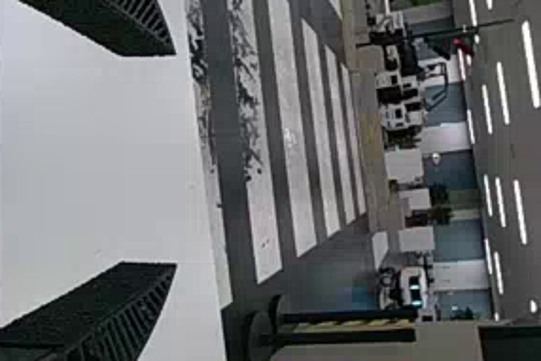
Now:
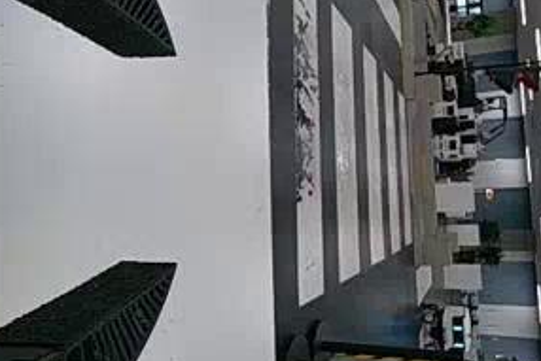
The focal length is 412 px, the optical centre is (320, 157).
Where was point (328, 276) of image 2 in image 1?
[284, 252]
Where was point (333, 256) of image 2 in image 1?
[288, 231]
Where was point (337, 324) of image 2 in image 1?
[298, 296]
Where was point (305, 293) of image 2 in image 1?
[263, 271]
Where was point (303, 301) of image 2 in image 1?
[261, 278]
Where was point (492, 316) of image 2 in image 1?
[447, 272]
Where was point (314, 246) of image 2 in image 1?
[268, 223]
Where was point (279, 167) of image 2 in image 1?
[224, 148]
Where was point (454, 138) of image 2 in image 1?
[400, 107]
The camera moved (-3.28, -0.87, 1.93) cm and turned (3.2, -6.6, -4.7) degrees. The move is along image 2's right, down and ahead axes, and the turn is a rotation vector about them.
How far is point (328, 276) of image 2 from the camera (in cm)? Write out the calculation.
Match in image 1: (284, 252)
Lens distortion: small
With the camera's turn undone = (284, 252) rotated by (-3.2, 6.6, 4.7) degrees = (323, 275)
Shift in x = 323 − 328 = -5 px, too small to triangulate
Depth by eye ≈ 289.3 cm
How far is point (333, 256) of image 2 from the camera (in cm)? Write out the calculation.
Match in image 1: (288, 231)
Lens distortion: small
With the camera's turn undone = (288, 231) rotated by (-3.2, 6.6, 4.7) degrees = (328, 254)
Shift in x = 328 − 333 = -5 px, too small to triangulate
Depth by eye ≈ 303.2 cm
